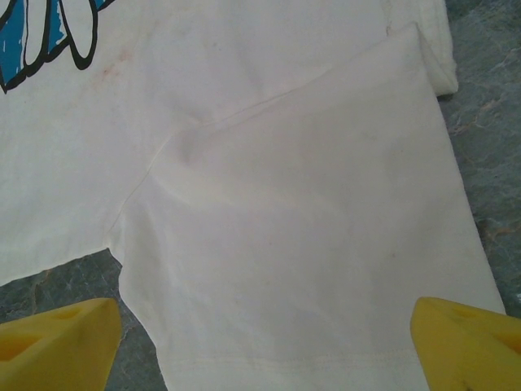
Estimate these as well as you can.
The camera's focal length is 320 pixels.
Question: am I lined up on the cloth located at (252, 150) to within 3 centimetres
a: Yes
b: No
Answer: a

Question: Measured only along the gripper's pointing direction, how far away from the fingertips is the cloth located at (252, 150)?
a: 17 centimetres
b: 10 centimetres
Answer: b

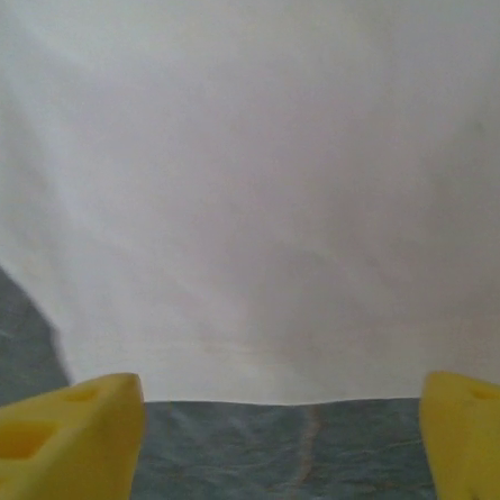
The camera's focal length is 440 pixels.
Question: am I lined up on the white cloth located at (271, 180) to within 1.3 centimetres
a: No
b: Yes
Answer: a

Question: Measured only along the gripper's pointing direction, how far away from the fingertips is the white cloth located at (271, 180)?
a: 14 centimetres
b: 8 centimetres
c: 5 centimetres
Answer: c

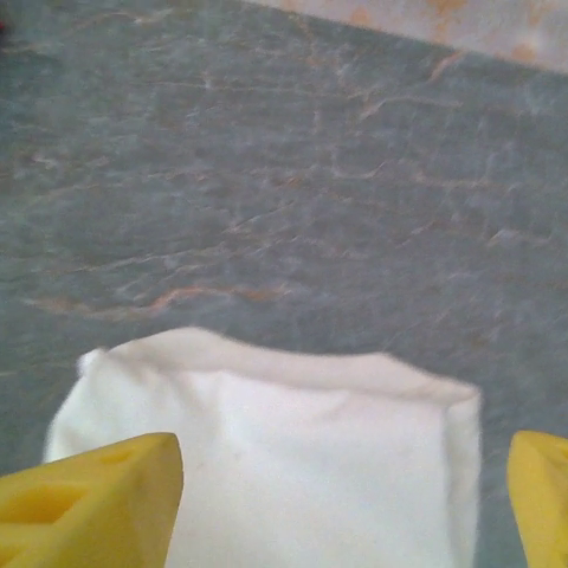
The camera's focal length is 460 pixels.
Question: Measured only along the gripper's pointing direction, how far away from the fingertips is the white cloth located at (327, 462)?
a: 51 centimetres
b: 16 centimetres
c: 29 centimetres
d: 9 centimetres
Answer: d

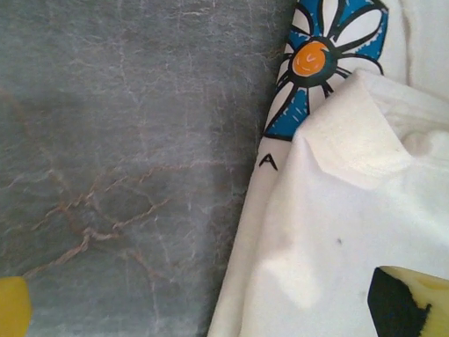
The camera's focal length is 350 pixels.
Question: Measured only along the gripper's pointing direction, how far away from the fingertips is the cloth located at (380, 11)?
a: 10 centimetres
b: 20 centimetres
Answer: a

